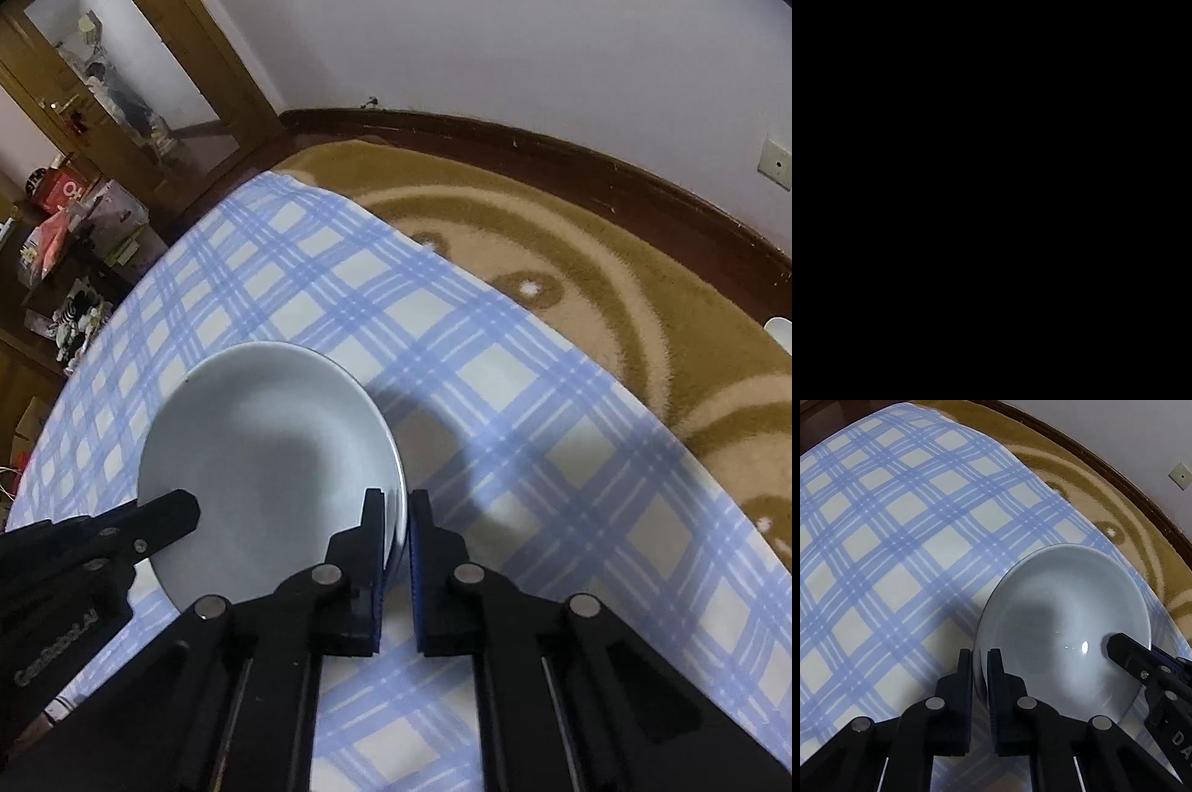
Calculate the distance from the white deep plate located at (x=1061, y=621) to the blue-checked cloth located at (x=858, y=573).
0.159 meters

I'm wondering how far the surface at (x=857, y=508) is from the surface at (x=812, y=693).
0.170 meters

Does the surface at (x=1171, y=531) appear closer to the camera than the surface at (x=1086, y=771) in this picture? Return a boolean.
false

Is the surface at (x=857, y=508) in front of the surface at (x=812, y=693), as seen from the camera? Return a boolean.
false

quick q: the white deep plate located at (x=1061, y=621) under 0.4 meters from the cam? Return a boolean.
true

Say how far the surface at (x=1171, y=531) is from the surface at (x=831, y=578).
1.141 meters

